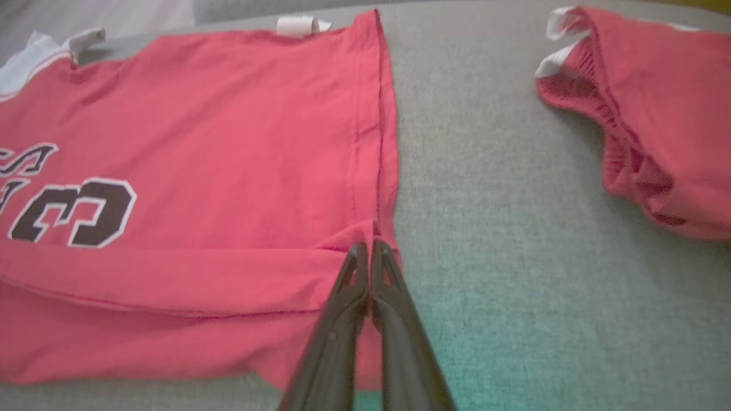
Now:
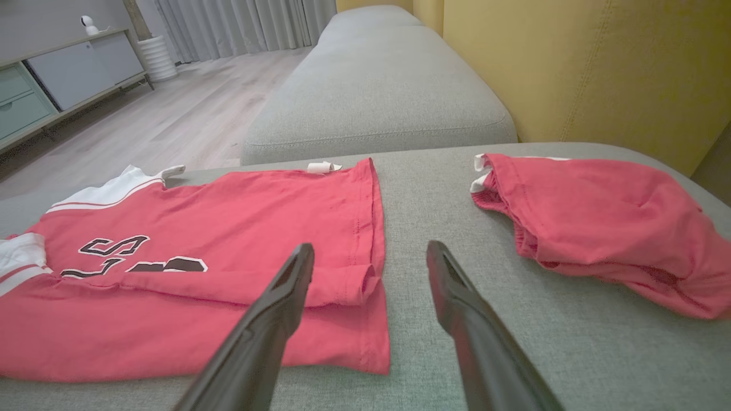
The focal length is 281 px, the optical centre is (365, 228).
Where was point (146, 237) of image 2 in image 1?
[53, 147]
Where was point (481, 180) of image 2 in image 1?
[560, 57]
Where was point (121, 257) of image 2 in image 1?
[24, 177]
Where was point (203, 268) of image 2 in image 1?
[130, 197]
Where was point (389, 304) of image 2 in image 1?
[404, 261]
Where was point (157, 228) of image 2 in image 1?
[68, 131]
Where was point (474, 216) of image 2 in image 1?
[536, 118]
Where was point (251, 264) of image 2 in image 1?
[198, 191]
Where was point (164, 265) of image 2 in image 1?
[78, 191]
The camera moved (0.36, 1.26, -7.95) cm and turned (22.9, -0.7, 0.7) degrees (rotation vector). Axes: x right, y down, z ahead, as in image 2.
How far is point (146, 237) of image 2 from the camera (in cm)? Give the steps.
Match in image 1: (53, 147)
Lens distortion: too large to triangulate
Depth by eye ≈ 26.8 cm
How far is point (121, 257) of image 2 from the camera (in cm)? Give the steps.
Match in image 1: (24, 177)
Lens distortion: too large to triangulate
Depth by eye ≈ 25.7 cm
